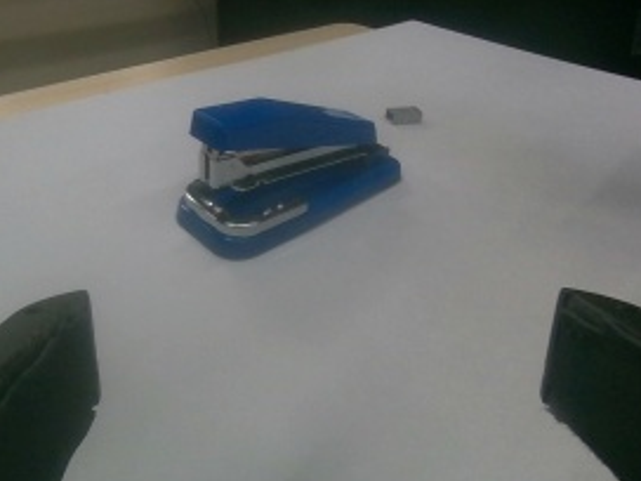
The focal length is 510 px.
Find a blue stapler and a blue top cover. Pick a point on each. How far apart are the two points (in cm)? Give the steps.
Blue stapler: at (295, 161), depth ≈ 26.8 cm
Blue top cover: at (260, 121), depth ≈ 23.4 cm
Offset in the image plane ≈ 2.1 cm
Depth offset = 26.8 - 23.4 = 3.4 cm
Straight-line distance = sqrt(offset in the image plane^2 + depth offset^2) = sqrt(2.1^2 + 3.4^2) = 4.0 cm
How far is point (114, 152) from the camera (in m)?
0.327
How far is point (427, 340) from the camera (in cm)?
21.2
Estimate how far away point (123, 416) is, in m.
0.179
